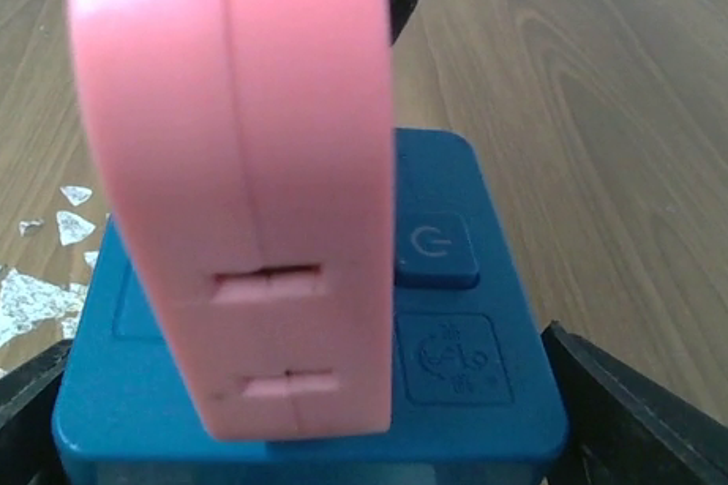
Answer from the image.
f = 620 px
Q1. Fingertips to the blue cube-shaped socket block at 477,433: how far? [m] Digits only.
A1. 0.031

